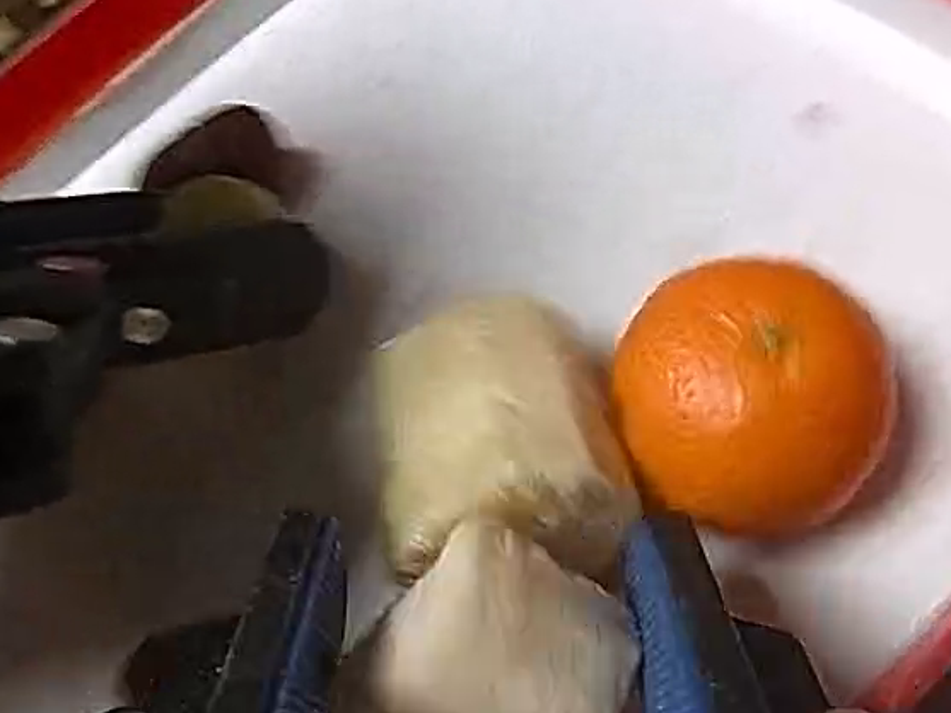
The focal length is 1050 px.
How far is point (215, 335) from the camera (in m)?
0.155
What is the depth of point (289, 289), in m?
0.165
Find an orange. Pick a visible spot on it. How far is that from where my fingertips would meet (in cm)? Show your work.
Where the fingertips would meet: pixel (489, 559), depth ~ 12.9 cm
Orange: pixel (752, 394), depth ~ 12.2 cm
Ahead = object depth - fingertip depth = 12.2 - 12.9 = -0.7 cm
Right of the fingertips ~ 3.1 cm
Down from the fingertips ~ -2.2 cm
Total distance = sqrt(ahead**2 + right**2 + down**2) = sqrt((-0.7)**2 + 3.1**2 + (-2.2)**2) = 3.9 cm
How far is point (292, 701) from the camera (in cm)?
8.8
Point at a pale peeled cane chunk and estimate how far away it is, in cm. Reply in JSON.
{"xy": [495, 676], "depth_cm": 10.4}
